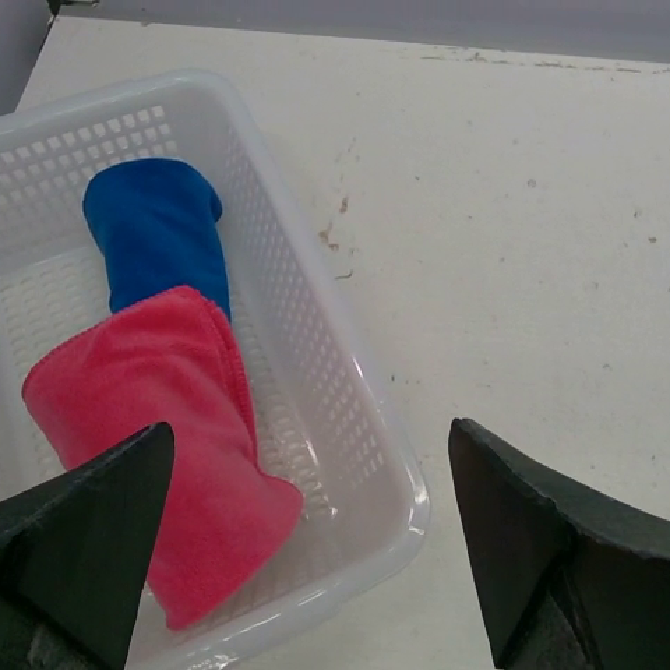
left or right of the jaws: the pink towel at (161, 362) left
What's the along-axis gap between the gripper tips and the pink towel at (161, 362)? Roughly 11 centimeters.
